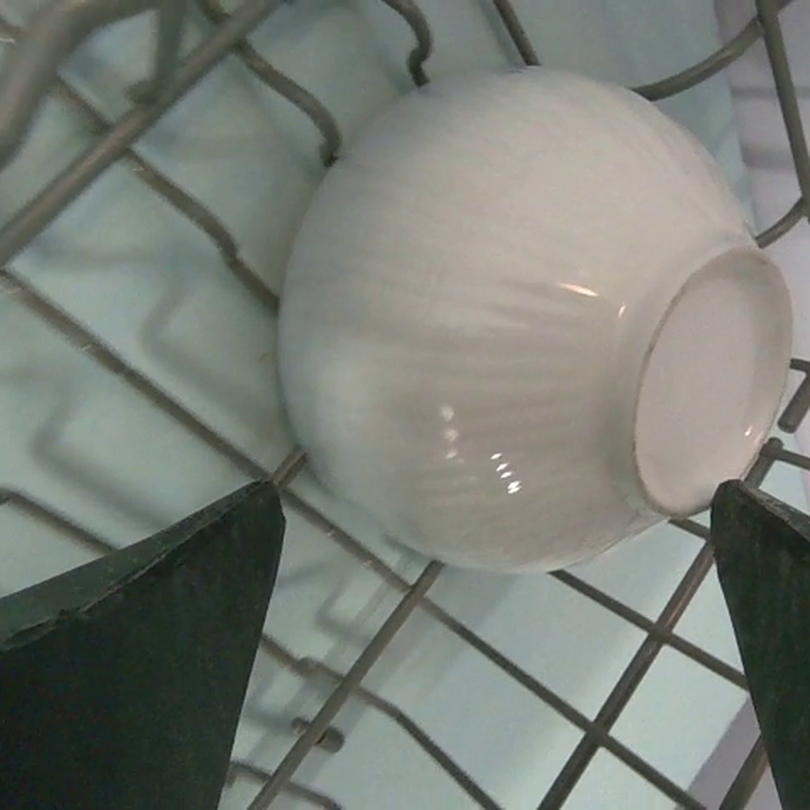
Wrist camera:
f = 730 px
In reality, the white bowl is 9.5 centimetres wide.
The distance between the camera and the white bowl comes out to 11.9 centimetres.
